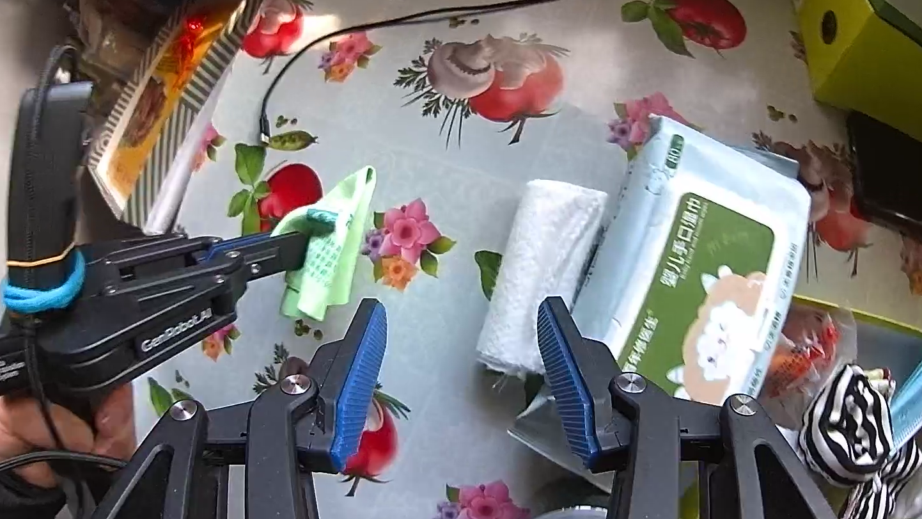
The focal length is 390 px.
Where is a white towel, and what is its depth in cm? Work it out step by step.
Location: (556, 219)
Opposite edges: (506, 373), (569, 184)
Size in pixels = √((569 - 506)² + (373 - 184)²) = 199 px
Physical size ≈ 10.1 cm
Distance = focal length × physical size / size in pixels = 390 × 10.1 / 199 = 19.8 cm
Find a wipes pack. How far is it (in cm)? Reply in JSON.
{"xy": [691, 278], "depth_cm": 13.0}
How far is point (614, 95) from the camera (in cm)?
23.3
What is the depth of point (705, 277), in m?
0.128
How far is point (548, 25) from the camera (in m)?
0.263
